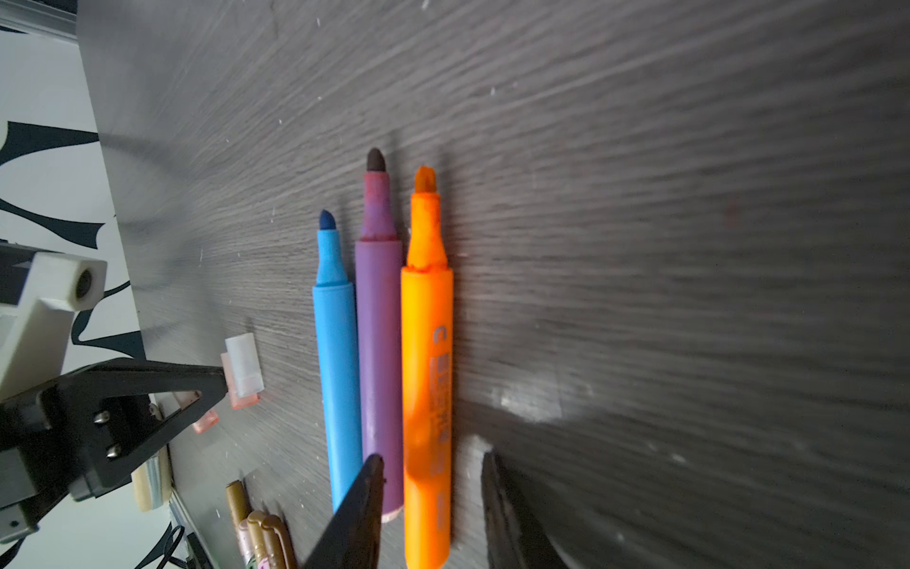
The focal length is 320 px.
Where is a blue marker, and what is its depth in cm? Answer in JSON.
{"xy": [333, 291], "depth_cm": 11.8}
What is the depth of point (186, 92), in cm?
21.5
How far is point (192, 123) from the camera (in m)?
0.218
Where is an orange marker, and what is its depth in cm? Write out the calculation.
Pixel: (428, 273)
Edge pixels: (402, 367), (450, 367)
Apparent size = 450 − 402 = 48 px
Real size ≈ 1.4 cm
Distance from the camera = focal length × real size / apparent size = 320 × 1.4 / 48 = 9.3 cm
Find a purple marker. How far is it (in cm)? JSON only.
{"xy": [377, 250], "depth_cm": 9.6}
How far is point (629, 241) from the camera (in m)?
0.064
